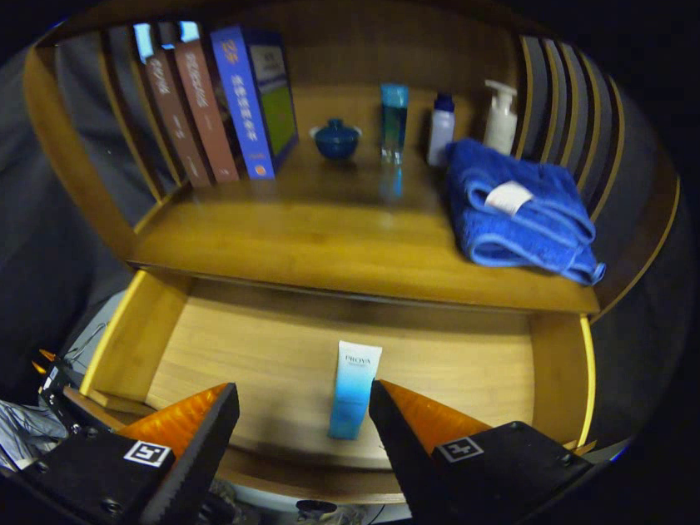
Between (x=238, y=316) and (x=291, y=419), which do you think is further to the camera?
(x=238, y=316)

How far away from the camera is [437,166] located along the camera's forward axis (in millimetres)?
371

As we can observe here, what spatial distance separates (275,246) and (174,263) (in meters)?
0.11

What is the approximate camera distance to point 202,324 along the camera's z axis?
0.31 metres

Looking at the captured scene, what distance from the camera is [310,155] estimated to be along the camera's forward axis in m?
0.39

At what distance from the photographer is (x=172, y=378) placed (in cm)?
25.3

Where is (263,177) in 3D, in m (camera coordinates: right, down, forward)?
(-0.114, -0.136, 0.345)

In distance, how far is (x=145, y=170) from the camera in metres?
0.24

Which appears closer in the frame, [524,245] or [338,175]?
[524,245]

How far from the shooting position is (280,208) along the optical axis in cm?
29.6

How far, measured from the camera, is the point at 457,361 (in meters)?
0.28

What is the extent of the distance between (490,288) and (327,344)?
189 millimetres

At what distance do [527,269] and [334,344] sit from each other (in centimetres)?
23.0

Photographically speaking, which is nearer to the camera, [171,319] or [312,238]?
[312,238]

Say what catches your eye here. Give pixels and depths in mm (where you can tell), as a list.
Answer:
- blue cosmetic tube (354, 388)
- folded towel (523, 215): 207 mm
- open drawer (136, 334): 226 mm

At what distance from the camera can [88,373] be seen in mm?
151

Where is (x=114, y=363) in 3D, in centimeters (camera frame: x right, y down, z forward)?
(-24.2, 12.0, 18.6)

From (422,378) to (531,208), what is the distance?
0.23 m
